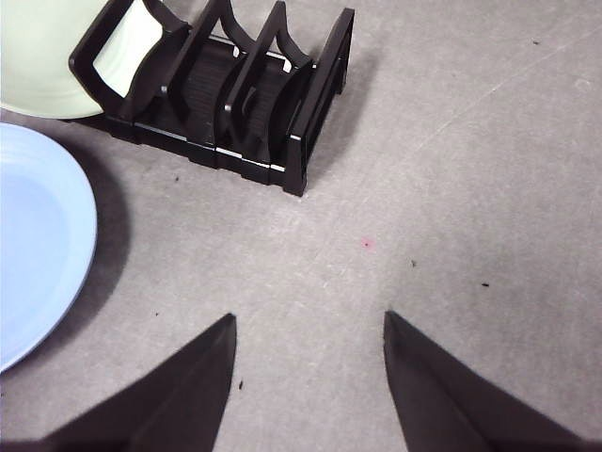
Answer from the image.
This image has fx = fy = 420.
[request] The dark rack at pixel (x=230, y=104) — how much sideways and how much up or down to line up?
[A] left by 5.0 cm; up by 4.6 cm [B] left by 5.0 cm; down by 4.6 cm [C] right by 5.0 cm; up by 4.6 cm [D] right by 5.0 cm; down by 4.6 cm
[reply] [A]
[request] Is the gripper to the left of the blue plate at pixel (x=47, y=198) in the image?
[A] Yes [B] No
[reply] [B]
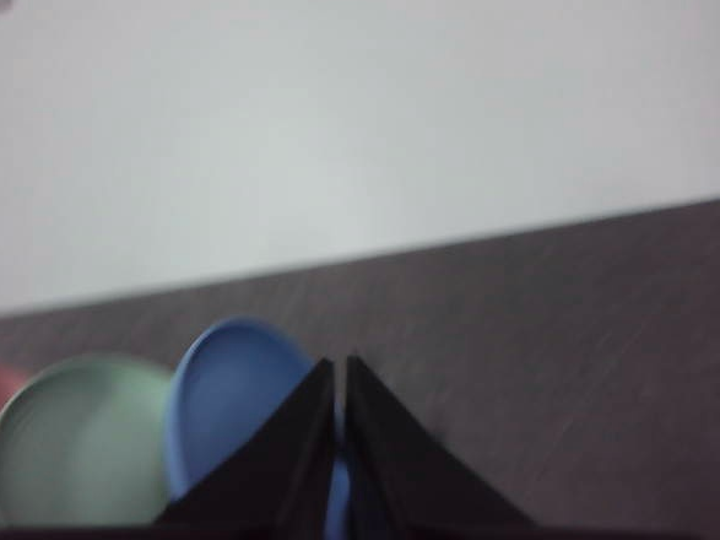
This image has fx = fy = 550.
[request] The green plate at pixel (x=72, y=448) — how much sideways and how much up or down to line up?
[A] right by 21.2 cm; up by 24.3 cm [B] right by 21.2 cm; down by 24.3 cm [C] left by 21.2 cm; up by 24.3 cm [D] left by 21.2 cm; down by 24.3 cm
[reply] [D]
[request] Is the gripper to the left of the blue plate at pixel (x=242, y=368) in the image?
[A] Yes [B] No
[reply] [B]
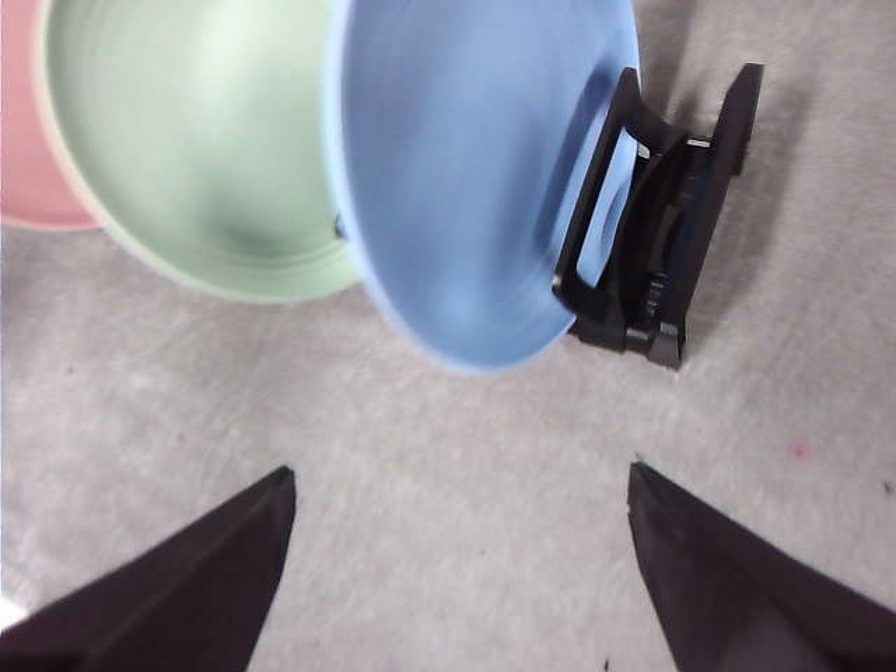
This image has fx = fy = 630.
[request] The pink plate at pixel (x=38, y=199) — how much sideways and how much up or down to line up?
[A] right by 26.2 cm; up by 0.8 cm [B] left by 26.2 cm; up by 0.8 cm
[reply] [B]
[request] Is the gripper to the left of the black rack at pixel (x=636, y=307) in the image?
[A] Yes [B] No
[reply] [A]
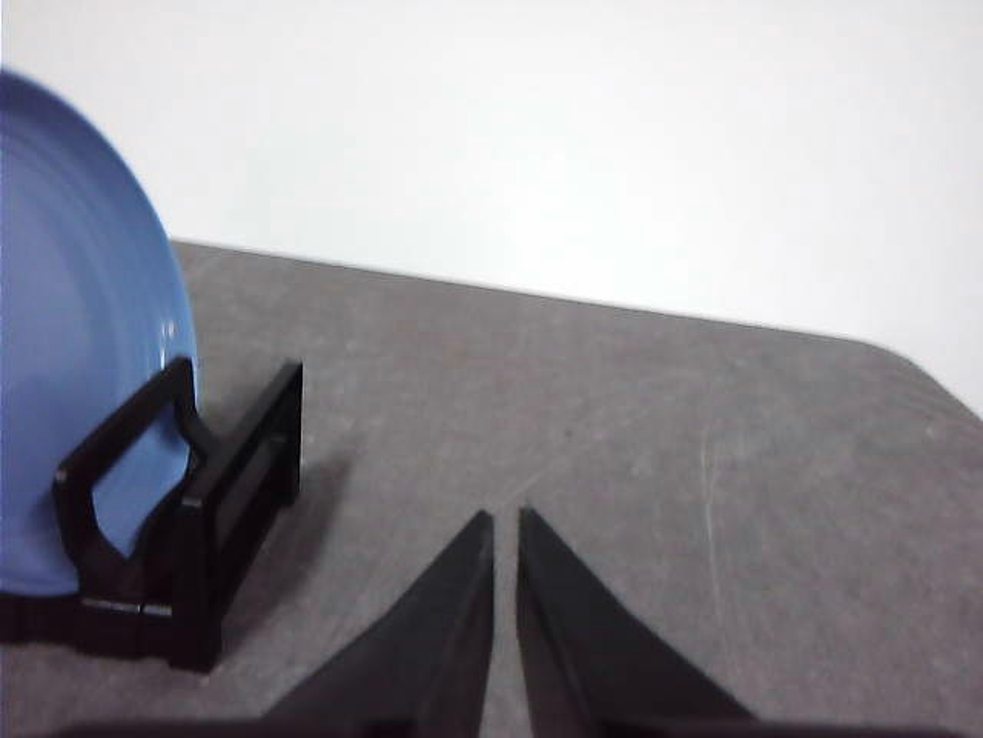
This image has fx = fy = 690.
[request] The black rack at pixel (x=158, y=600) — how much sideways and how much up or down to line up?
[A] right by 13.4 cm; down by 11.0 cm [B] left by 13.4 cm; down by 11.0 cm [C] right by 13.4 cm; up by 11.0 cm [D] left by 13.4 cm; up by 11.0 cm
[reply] [B]
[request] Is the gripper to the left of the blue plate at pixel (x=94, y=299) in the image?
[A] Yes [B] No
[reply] [B]
